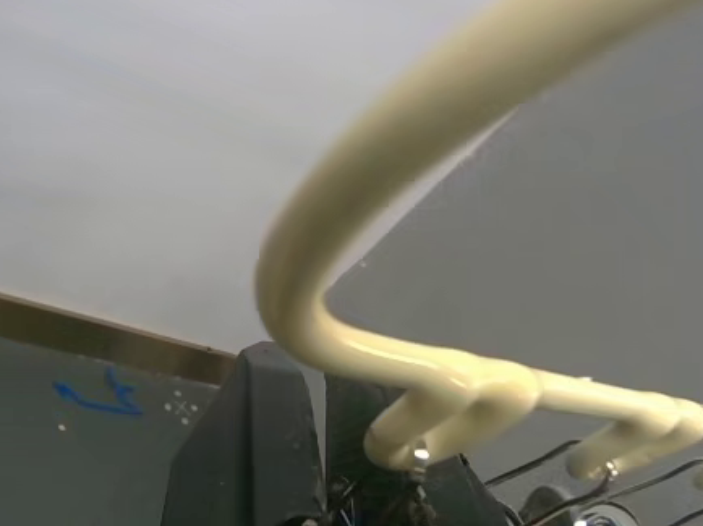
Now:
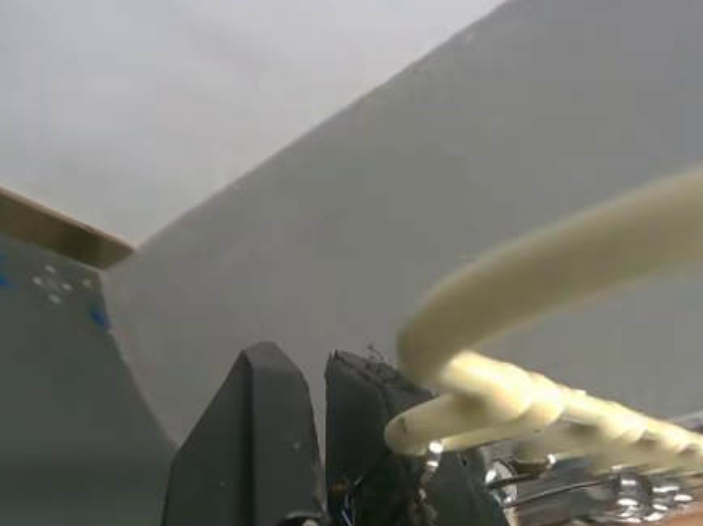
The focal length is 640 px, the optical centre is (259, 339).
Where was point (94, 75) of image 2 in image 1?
[190, 208]
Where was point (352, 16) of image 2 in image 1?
hidden
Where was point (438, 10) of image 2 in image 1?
hidden
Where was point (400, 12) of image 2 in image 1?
hidden
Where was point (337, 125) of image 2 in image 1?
[431, 206]
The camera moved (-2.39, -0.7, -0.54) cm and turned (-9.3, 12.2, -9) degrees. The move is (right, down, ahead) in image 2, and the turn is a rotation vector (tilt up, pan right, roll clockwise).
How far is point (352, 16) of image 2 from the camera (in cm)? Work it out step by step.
Match in image 1: hidden, so can't triangulate
Depth by eye ~ 85.7 cm
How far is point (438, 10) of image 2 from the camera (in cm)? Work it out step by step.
Match in image 1: hidden, so can't triangulate
Depth by eye ~ 89.3 cm
